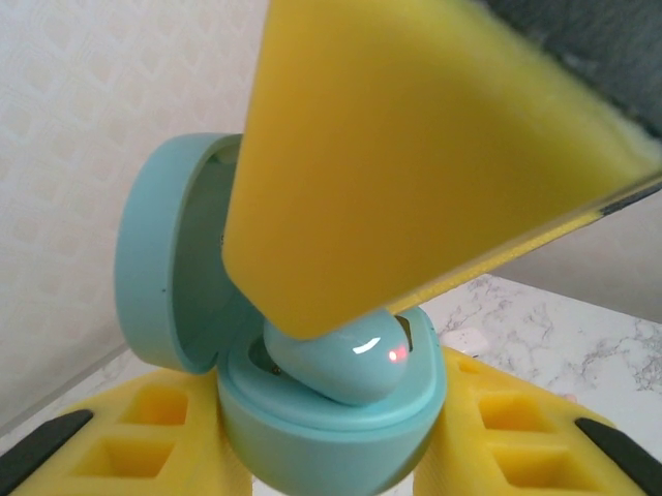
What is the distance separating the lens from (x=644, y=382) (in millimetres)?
462

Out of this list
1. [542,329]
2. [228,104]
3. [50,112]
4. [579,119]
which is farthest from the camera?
[228,104]

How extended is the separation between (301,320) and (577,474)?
4.1 cm

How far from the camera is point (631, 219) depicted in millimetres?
566

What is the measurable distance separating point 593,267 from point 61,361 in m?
0.759

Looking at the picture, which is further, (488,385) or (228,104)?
(228,104)

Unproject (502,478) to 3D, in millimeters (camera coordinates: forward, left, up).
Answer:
(49, -21, -28)

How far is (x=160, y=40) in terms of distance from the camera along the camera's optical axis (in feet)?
1.583

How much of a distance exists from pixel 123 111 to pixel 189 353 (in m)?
0.491

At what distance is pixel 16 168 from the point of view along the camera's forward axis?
393mm

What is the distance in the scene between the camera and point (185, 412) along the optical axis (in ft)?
0.218

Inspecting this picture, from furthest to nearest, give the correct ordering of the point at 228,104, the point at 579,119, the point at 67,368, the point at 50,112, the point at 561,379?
the point at 228,104
the point at 67,368
the point at 561,379
the point at 50,112
the point at 579,119

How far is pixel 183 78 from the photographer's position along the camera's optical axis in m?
0.524

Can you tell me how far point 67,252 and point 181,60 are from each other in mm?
275

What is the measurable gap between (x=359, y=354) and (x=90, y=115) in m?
0.495

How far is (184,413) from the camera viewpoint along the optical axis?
67 mm

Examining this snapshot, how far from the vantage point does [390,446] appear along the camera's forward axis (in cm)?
5.4

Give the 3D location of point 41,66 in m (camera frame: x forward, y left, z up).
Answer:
(0.388, 0.279, 0.176)

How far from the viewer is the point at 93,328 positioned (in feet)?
1.688

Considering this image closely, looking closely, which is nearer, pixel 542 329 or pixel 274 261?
pixel 274 261

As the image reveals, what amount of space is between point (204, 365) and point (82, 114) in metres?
0.470

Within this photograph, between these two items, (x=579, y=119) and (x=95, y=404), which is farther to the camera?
(x=95, y=404)

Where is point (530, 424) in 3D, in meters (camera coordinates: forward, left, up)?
(0.064, -0.032, -0.028)
